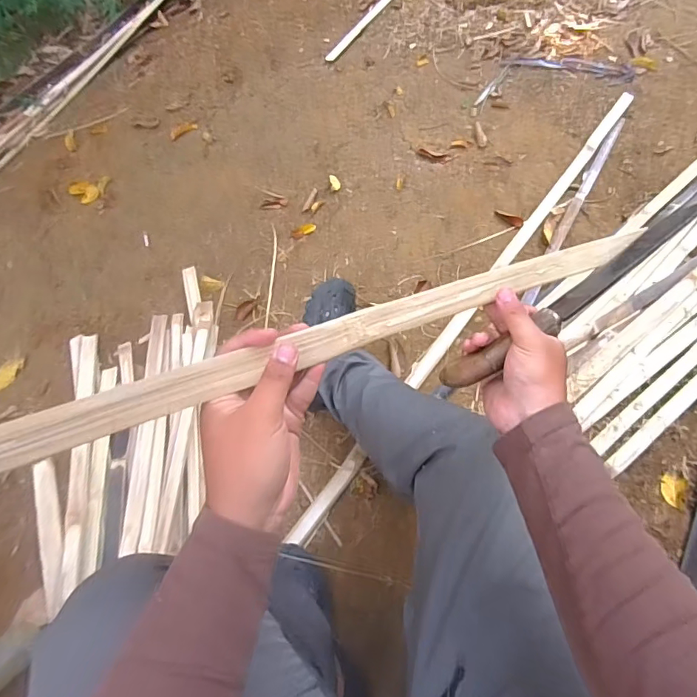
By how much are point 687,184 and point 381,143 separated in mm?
869

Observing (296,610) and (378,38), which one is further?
(378,38)

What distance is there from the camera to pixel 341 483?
0.997 meters

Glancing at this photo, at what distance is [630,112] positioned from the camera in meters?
1.295

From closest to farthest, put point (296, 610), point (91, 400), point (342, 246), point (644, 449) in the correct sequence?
1. point (91, 400)
2. point (296, 610)
3. point (644, 449)
4. point (342, 246)

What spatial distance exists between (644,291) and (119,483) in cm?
121.3

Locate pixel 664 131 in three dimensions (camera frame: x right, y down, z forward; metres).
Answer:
(0.926, -0.634, 1.260)

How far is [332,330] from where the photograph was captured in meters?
0.412

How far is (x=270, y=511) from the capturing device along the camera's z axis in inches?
14.95

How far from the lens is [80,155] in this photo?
5.091ft

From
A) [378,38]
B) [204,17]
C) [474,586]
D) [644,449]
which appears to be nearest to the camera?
[474,586]

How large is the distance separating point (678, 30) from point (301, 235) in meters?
1.520

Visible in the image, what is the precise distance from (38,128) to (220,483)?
69.16 inches

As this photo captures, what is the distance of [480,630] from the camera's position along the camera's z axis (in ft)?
1.712

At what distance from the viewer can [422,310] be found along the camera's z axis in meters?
0.443

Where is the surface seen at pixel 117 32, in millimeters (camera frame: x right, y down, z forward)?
(-902, -1248, 1831)

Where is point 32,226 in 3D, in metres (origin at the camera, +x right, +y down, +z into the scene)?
(-0.892, -0.358, 1.425)

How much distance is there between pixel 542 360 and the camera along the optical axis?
0.426 meters

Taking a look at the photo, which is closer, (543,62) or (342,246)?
(342,246)

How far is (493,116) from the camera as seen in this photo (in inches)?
53.88

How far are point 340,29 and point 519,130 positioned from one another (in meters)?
0.833

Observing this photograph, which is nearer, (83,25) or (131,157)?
(131,157)

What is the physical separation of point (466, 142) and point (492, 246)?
15.45 inches
